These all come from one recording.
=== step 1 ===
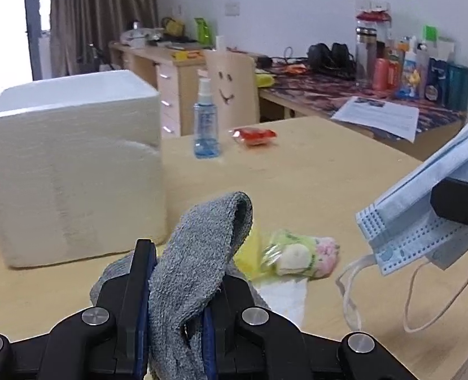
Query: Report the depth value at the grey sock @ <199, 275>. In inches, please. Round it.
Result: 3
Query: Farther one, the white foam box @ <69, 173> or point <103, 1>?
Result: point <103, 1>
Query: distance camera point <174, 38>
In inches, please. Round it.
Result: 108
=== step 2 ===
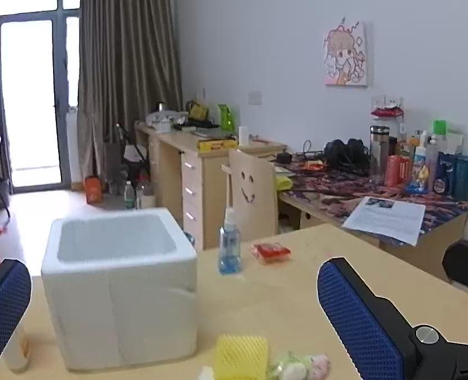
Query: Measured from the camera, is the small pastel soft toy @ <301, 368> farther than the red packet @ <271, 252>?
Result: no
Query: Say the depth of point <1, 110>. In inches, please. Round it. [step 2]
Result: 120
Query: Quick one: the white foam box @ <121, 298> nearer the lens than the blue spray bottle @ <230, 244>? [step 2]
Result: yes
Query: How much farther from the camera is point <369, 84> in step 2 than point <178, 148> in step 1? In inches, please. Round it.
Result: 33
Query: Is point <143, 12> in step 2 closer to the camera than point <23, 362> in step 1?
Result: no
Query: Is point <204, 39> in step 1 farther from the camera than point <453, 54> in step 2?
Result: yes
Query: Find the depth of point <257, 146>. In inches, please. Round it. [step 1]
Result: 25
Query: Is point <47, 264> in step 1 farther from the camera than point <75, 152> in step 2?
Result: no
